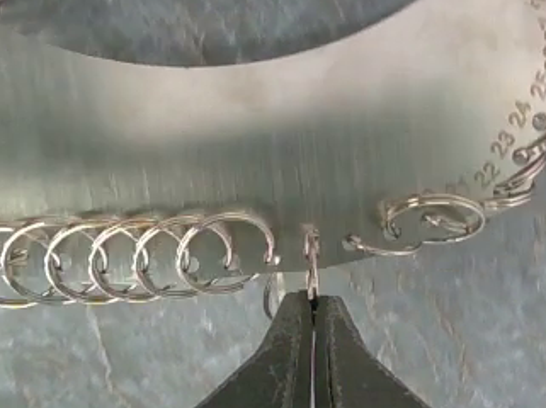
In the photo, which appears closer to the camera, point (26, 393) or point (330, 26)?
point (330, 26)

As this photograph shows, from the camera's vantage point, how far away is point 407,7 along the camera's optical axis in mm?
180

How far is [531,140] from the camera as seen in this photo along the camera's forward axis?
0.172m

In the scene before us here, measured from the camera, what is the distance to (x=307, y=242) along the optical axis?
6.81 inches

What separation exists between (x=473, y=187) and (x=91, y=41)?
11.3 centimetres

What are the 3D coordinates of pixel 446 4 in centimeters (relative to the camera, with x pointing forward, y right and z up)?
(17.6, 4.7, 5.4)

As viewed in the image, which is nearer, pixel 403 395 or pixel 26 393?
pixel 403 395

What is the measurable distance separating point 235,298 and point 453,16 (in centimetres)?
12.9

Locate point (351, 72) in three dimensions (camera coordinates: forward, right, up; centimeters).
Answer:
(17.7, 2.1, 3.5)

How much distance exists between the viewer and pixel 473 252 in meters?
0.241

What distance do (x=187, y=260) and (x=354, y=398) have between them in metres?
0.096

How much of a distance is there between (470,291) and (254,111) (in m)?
0.126

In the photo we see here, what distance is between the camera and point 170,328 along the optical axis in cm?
25.9

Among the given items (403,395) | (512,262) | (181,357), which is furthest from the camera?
(181,357)

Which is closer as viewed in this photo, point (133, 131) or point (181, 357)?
point (133, 131)

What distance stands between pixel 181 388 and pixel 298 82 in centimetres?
15.6

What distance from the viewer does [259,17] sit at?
188 millimetres

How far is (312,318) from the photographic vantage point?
12.7cm

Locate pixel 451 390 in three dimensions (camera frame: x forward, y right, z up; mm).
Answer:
(287, 79, -82)

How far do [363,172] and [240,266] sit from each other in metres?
0.040

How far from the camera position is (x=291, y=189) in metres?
0.175

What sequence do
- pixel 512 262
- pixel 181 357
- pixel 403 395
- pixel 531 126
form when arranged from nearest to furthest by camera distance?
pixel 403 395
pixel 531 126
pixel 512 262
pixel 181 357

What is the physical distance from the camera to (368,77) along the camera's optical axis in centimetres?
17.6
